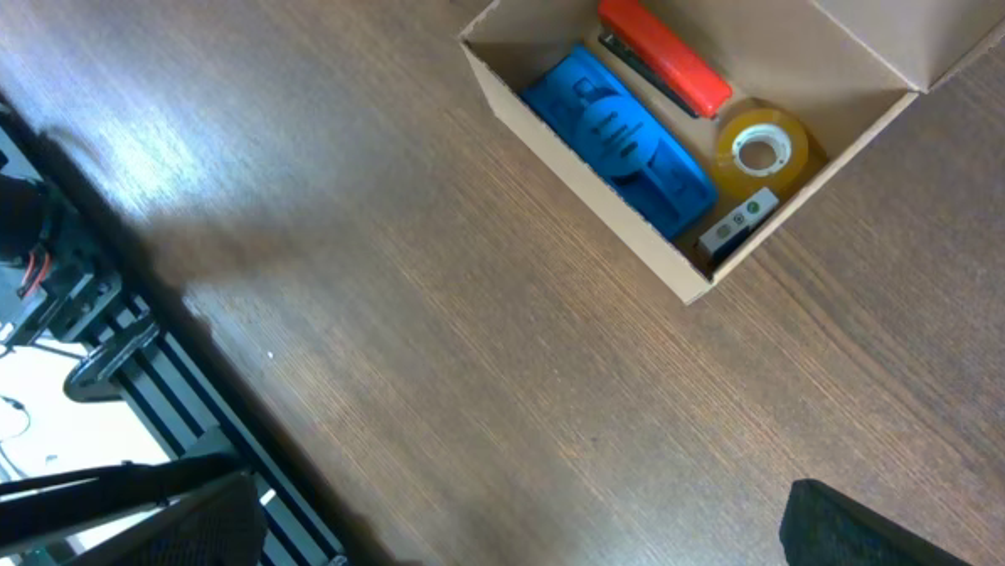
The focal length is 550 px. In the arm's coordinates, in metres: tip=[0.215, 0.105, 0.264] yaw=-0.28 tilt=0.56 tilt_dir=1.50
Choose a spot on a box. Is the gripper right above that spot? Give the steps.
Box: pixel (839, 59)
Going straight down, the gripper lands at: (581, 400)
Error right in the image ≈ 0.139 m
Error up in the image ≈ 0.182 m
Image right, in the arm's axes = (cos(yaw), sin(yaw)) = (cos(-0.28), sin(-0.28)) = (0.961, -0.276)
Image up, in the arm's axes = (-sin(yaw), cos(yaw)) = (0.276, 0.961)
Move = error right × image right + error up × image up = 0.139 × (0.961, -0.276) + 0.182 × (0.276, 0.961) = (0.184, 0.137) m
Goal = tip + move = (0.215, 0.105) + (0.184, 0.137) = (0.399, 0.242) m
Length of the move = √(0.184² + 0.137²) = 0.229 m
Lined up (within 0.02 m)? 0.229 ≥ 0.02, so no
